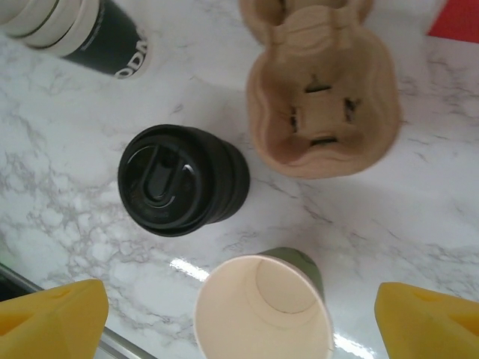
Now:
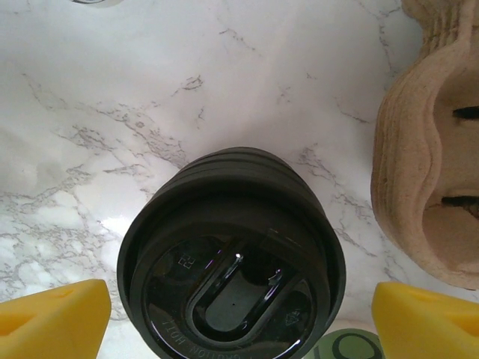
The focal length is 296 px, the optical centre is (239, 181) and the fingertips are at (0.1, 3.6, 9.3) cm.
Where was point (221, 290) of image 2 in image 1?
[153, 174]
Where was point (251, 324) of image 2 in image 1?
[169, 192]
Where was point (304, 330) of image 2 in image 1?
[194, 193]
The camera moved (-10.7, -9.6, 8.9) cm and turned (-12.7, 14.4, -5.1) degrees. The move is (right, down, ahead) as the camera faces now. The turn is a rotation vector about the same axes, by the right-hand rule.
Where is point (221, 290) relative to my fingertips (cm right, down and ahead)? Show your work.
Same point in image 1: (153, 174)
Lens distortion: small
With the camera's turn undone = (153, 174) rotated by (12.7, -14.4, 5.1) degrees = (63, 89)
Parallax in y = 89 - 290 = -201 px
Pixels from centre = 89 - 181 = -92 px
Depth = (focal length * move down - pixels from centre * move ahead) / parallax = (296 * (-9.6) - (-92) * 8.9) / (-201) = (-2841.6 - (-818.8)) / (-201) = -2022.8 / (-201) = 10.1 cm
Right of the camera = (x - centre x) * depth / focal length = (221 - 239) * 10.1 / 296 = -0.6 cm
Down from the camera = (y - centre y) * depth / focal length = (290 - 181) * 10.1 / 296 = 3.7 cm
From the fingertips = (right, down, depth) - fingertips = (-0.6, 3.7, 10.1) - (0.1, 3.6, 9.3) = (-0.7, 0.1, 0.8) cm
Between the fingers? maybe
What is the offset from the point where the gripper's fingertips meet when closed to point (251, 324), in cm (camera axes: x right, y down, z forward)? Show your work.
Same point in image 1: (169, 192)
Lens distortion: small
With the camera's turn undone = (169, 192) rotated by (12.7, -14.4, 5.1) degrees = (83, 112)
Parallax in y = 112 - 324 = -212 px
Pixels from centre = 112 - 181 = -69 px
Depth = (focal length * move down - pixels from centre * move ahead) / parallax = (296 * (-9.6) - (-69) * 8.9) / (-212) = (-2841.6 - (-614.1)) / (-212) = -2227.5 / (-212) = 10.5 cm
Right of the camera = (x - centre x) * depth / focal length = (251 - 239) * 10.5 / 296 = 0.4 cm
Down from the camera = (y - centre y) * depth / focal length = (324 - 181) * 10.5 / 296 = 5.1 cm
From the fingertips = (right, down, depth) - fingertips = (0.4, 5.1, 10.5) - (0.1, 3.6, 9.3) = (0.3, 1.5, 1.2) cm
Between the fingers? no
